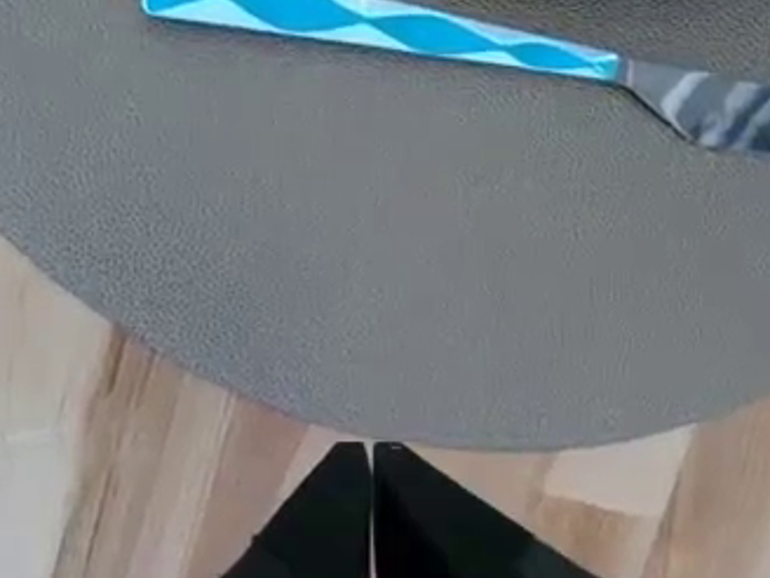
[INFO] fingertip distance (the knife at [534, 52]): 14 centimeters
